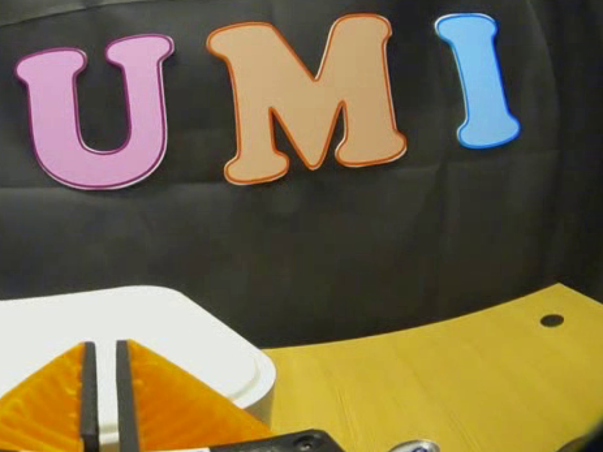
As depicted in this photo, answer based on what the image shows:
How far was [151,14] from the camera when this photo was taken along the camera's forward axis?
558mm

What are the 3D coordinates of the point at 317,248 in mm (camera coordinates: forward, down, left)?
(716, 43, -29)

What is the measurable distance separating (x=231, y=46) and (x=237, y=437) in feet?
2.070

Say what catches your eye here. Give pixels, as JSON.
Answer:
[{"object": "counter", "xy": [485, 360]}, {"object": "garbage bin", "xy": [241, 381]}]

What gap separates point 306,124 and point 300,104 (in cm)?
3.6

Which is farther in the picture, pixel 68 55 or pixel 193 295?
pixel 193 295

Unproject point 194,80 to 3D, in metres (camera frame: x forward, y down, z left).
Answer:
(0.596, -0.261, 0.160)

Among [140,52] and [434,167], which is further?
[434,167]

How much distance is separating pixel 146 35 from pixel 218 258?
0.440 metres

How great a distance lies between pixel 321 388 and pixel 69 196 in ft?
1.785

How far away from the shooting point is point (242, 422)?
0.346ft

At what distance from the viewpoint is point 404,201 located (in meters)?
0.722

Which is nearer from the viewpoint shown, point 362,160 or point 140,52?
point 140,52

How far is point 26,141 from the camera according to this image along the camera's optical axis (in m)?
0.566

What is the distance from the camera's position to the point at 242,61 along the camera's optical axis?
23.66 inches

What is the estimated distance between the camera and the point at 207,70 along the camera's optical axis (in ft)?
1.955

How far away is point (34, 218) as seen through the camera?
23.86 inches

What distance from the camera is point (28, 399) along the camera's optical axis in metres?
0.094
